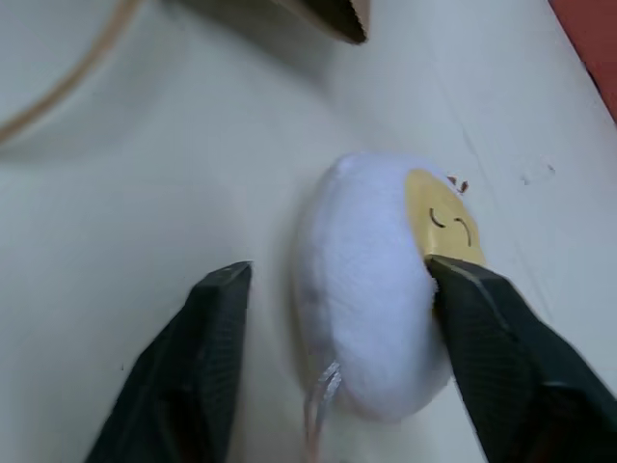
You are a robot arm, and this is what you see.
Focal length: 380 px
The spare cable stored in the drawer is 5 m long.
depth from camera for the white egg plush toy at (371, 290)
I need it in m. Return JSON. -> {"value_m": 0.089}
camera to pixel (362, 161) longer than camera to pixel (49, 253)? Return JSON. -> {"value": true}
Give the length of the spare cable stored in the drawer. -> 5 m
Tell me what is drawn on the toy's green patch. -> The patch is yellow rather than green, and it has small curved dark lines that look like closed eyes.
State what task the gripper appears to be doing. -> The gripper seems to be reaching around a small plush toy to pick it up.
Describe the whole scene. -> Two dark gripper fingers are positioned around a soft white plush toy with a yellow patch and a simple drawn face, resting on a pale surface. A blurry tan cord or strip curves through the upper left, and part of a brown object shows at the top edge. A reddish area is visible in the upper right corner.
